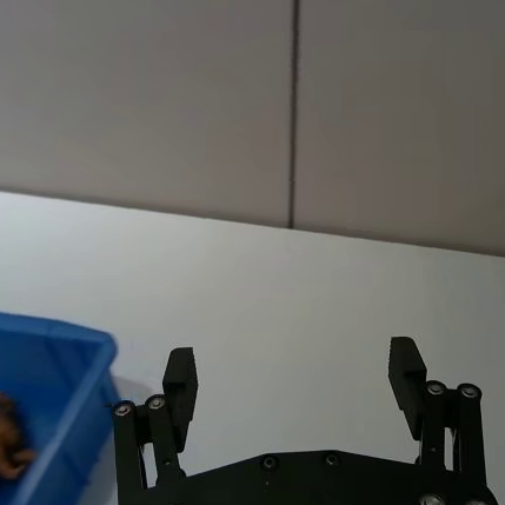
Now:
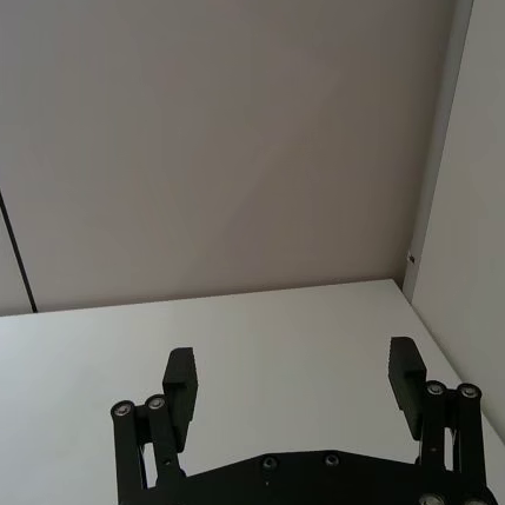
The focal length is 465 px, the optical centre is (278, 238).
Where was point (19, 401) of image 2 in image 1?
[279, 313]
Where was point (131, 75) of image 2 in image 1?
out of view
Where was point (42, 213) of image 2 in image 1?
[327, 132]
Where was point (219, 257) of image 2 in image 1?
[494, 213]
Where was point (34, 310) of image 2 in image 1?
[290, 225]
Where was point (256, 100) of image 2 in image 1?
out of view
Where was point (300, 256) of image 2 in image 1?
out of view
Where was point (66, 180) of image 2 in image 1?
[362, 101]
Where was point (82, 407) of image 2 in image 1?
[339, 336]
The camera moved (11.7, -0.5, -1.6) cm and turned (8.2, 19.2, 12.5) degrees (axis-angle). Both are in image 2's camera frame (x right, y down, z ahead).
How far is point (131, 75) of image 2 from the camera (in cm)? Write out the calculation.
Match in image 1: out of view, so can't triangulate
Depth by eye ~ 41.2 cm
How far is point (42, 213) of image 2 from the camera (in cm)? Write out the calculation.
Match in image 1: (327, 132)
Lens distortion: small
Without the rotation = (327, 132) rotated by (-8.2, -19.2, -12.5) degrees = (153, 207)
Parallax in x = 153 - 42 = 111 px
Pixels from centre = 153 - 278 = -125 px
Depth = (focal length * move right - pixels from centre * move ahead) / parallax = (465 * 11.7 - (-125) * (-1.6)) / 111 = (5440.5 - 200) / 111 = 5240.5 / 111 = 47.2 cm
